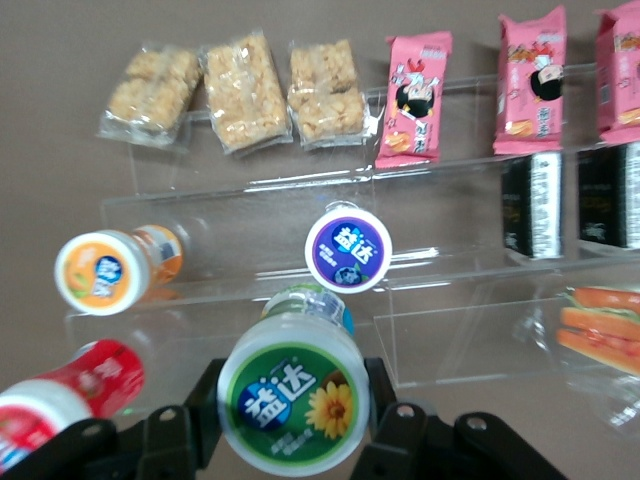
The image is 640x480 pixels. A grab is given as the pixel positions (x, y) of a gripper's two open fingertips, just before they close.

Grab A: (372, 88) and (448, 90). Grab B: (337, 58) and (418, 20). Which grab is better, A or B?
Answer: A

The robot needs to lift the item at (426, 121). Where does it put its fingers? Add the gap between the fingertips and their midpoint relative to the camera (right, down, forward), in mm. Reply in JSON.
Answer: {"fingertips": [[371, 104], [443, 110]], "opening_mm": 68, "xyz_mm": [78, -126, 362]}

